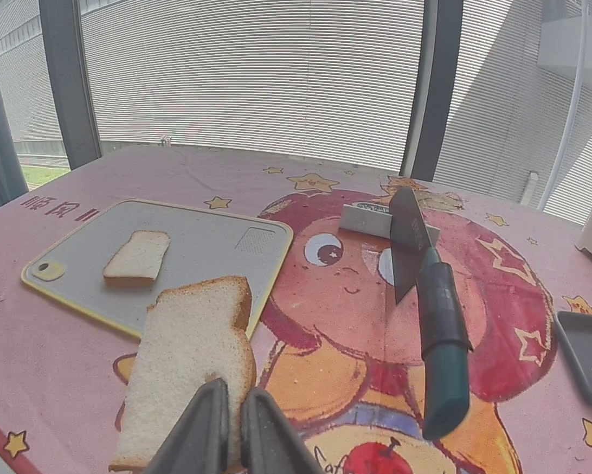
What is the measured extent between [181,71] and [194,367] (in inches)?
43.58

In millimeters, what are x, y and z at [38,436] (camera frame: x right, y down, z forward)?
(-150, 125, 103)

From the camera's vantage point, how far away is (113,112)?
1054 mm

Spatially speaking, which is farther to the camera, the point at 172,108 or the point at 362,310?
the point at 172,108

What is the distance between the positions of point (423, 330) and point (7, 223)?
1.751 feet

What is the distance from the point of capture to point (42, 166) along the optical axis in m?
1.321

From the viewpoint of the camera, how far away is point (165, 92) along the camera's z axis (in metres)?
0.954

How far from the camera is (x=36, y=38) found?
871mm

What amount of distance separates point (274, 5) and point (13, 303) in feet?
3.177

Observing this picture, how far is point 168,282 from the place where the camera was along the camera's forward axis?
0.773ft

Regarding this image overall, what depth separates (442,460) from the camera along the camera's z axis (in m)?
0.139

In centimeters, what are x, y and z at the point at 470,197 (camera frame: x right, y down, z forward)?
(33.0, -7.3, 50.6)

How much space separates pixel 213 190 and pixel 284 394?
328mm

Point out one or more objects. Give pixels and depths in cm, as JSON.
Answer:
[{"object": "pale white bread slice", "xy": [184, 359], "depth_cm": 9.1}]

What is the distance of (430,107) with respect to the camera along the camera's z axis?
27.91 inches

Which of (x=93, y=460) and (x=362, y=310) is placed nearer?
(x=93, y=460)

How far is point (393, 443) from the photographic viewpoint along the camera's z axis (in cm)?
14.8

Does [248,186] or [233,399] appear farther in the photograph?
[248,186]
